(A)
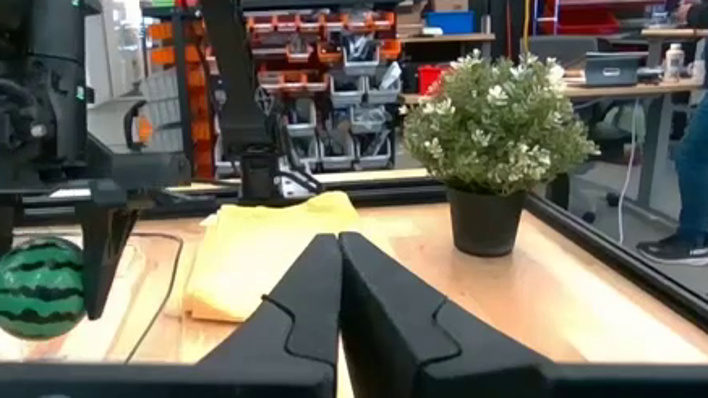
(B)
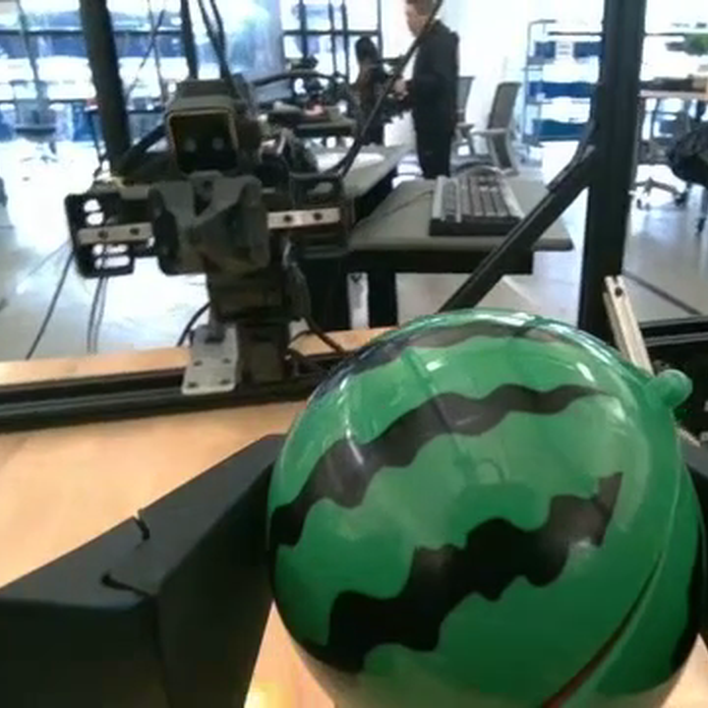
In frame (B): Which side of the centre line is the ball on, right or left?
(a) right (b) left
(a)

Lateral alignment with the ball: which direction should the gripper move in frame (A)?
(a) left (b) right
(a)

